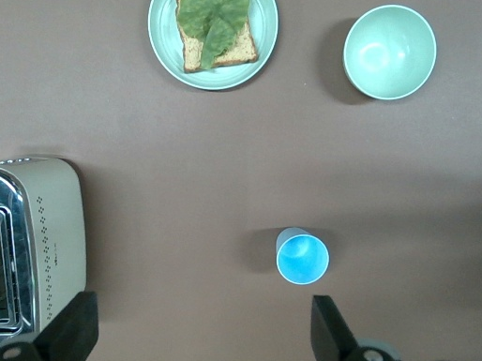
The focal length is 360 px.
The vertical direction in the picture that takes the sky-blue cup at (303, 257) to the green bowl at (390, 42) is up.
If the green bowl at (390, 42) were picked up and set down at the sky-blue cup, it would have traveled across the image to the left.
